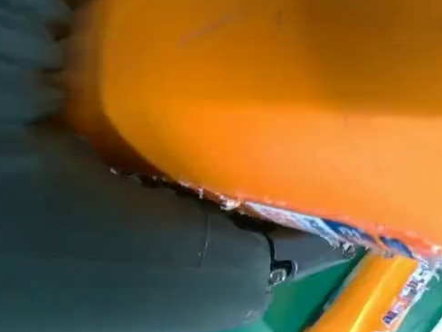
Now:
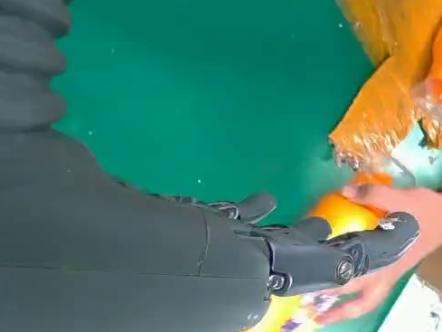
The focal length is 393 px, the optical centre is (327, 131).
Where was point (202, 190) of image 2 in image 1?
hidden
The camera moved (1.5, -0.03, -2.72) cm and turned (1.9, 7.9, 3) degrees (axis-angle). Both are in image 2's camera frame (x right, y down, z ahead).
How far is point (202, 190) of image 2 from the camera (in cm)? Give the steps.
Match in image 1: hidden, so can't triangulate
Depth by eye: about 32.6 cm
